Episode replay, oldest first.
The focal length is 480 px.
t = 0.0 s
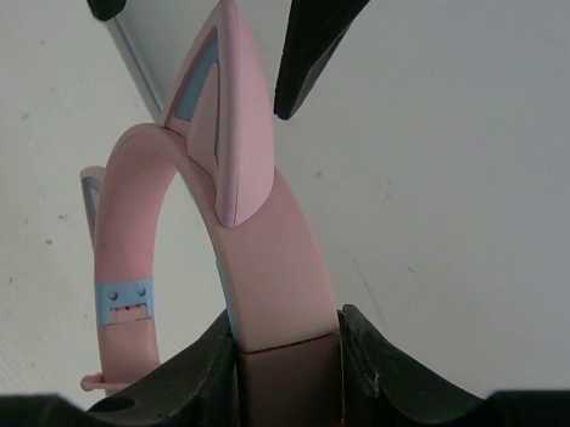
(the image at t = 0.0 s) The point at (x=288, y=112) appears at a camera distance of one hundred sixty millimetres.
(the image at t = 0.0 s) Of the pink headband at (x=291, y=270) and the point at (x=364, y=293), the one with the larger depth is the point at (x=364, y=293).
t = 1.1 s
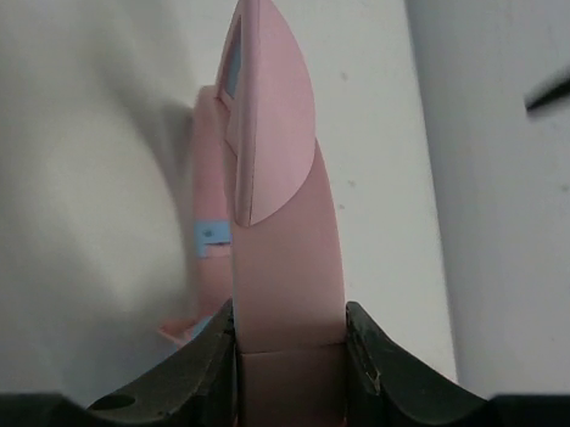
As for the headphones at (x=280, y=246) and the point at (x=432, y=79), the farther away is the point at (x=432, y=79).
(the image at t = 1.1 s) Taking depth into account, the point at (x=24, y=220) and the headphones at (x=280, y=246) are one hundred twenty-four millimetres apart.
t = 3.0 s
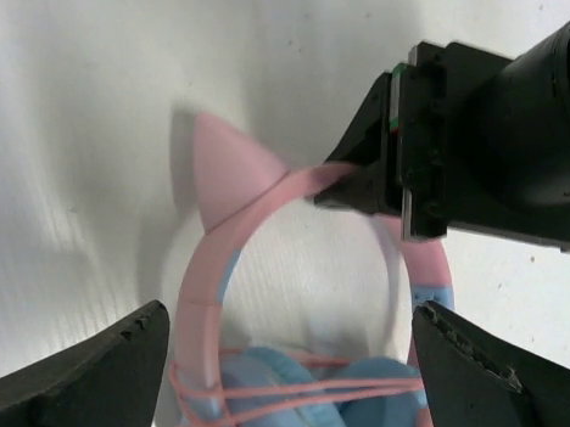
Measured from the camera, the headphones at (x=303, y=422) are one hundred seventy-seven millimetres away.
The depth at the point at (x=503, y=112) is one hundred sixty-three millimetres.
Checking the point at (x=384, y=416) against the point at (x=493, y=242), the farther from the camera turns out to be the point at (x=493, y=242).
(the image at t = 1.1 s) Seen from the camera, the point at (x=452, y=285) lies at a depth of six hundred ninety-one millimetres.
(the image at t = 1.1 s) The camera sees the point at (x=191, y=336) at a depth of two hundred forty-six millimetres.
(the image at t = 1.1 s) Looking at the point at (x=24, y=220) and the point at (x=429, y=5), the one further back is the point at (x=429, y=5).
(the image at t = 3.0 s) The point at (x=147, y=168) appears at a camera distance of two hundred seventeen millimetres.
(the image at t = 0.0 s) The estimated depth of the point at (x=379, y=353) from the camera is ninety-seven millimetres.
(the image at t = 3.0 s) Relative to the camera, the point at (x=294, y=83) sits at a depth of two hundred fifty-five millimetres.
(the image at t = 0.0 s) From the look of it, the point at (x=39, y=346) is three hundred sixty-eight millimetres from the camera.
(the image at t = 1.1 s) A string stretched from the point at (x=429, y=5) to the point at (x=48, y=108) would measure five hundred three millimetres.
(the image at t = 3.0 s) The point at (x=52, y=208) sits one hundred ninety-eight millimetres from the camera.
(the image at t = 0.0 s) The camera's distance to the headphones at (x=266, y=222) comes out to one hundred nineteen millimetres.
